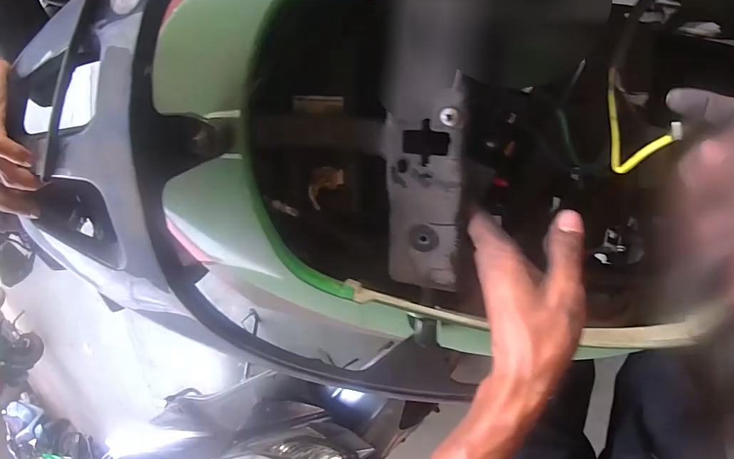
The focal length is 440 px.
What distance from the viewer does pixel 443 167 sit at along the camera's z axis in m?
0.281

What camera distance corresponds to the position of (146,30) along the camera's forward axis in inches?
8.97

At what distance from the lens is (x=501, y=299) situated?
0.264 m

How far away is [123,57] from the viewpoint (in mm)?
233

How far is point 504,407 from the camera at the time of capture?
258mm

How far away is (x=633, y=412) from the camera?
49.2 cm

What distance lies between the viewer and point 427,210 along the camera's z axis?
0.973ft
